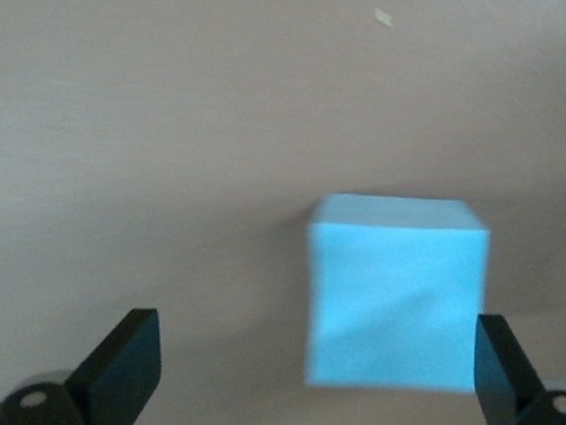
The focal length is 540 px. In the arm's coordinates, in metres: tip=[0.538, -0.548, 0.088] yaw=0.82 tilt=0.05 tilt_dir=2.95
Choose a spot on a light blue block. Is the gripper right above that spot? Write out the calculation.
Light blue block: at (396, 292)
Spot straight below the gripper: (324, 313)
Error right in the picture ≈ 0.026 m
Error up in the picture ≈ 0.008 m
Picture right, in the arm's axes = (cos(yaw), sin(yaw)) = (cos(0.82), sin(0.82)) = (0.682, 0.731)
Picture up, in the arm's axes = (-sin(yaw), cos(yaw)) = (-0.731, 0.682)
Move = error right · picture right + error up · picture up = 0.026 · (0.682, 0.731) + 0.008 · (-0.731, 0.682) = (0.012, 0.024) m
Target = tip + move = (0.538, -0.548) + (0.012, 0.024) = (0.550, -0.524) m
Length of the move = √(0.012² + 0.024²) = 0.027 m
Lined up (within 0.02 m)? 0.027 ≥ 0.02, so no
